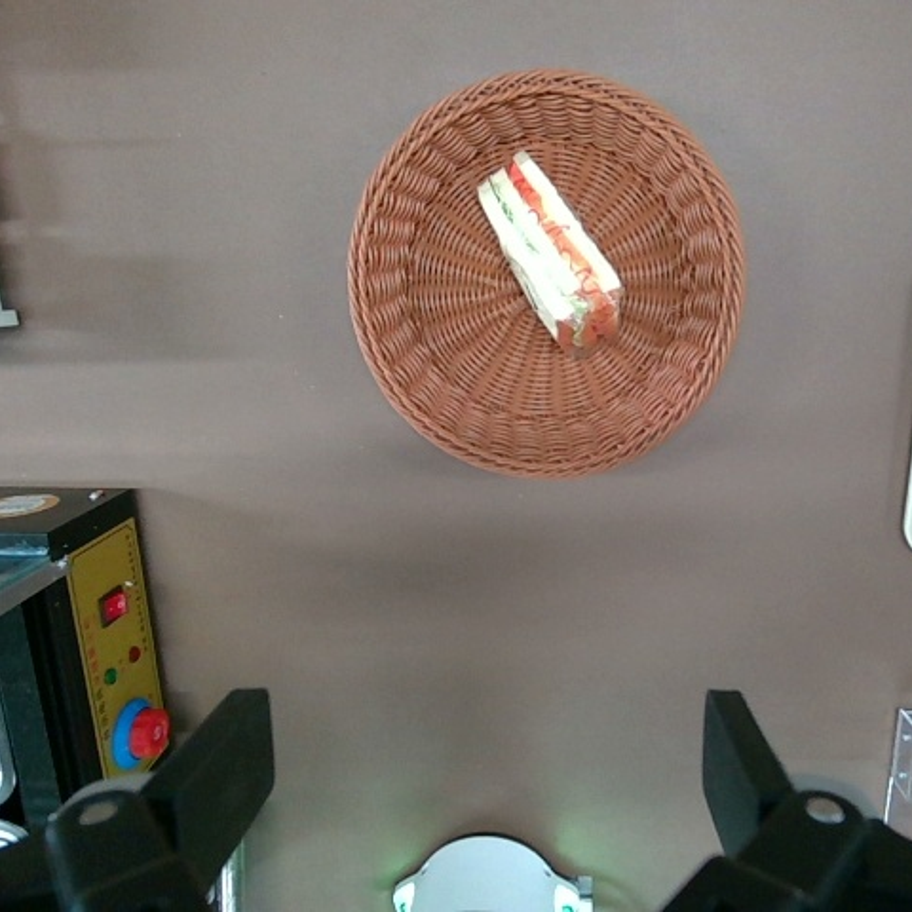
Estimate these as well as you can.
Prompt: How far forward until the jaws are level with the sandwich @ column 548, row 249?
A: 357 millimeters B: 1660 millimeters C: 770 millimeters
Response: A

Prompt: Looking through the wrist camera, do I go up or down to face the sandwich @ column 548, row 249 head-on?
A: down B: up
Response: B

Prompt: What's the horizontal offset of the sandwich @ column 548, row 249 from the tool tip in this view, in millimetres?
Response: 14 millimeters to the right

